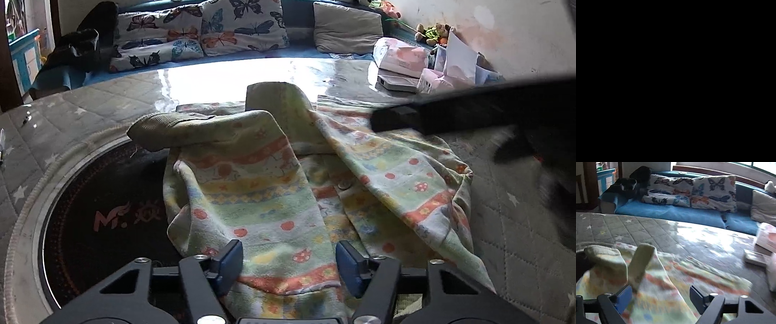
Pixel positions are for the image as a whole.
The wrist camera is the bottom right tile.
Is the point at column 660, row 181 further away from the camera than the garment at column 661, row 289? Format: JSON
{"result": true}
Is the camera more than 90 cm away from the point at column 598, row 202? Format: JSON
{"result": true}
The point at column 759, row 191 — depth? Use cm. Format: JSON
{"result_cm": 159.1}
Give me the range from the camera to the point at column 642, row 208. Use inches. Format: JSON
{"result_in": 56.9}
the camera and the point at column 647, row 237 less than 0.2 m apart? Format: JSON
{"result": false}
